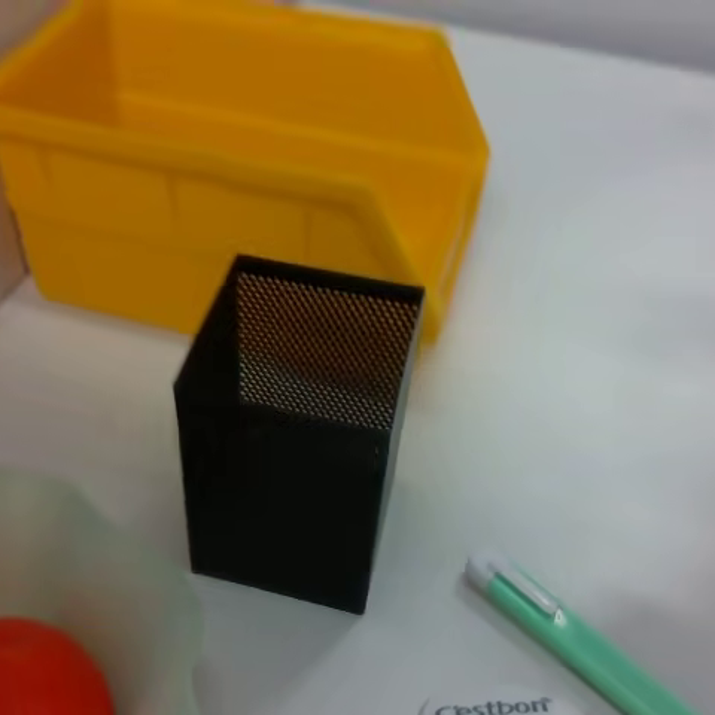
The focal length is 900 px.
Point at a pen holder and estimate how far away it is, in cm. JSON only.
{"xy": [298, 447], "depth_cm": 29.4}
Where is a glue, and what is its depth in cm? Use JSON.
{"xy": [574, 641], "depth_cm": 33.9}
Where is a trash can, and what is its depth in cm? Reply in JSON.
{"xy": [243, 166], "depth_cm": 36.6}
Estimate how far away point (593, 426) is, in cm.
42.9
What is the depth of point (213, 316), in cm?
31.7
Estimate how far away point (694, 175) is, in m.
0.58
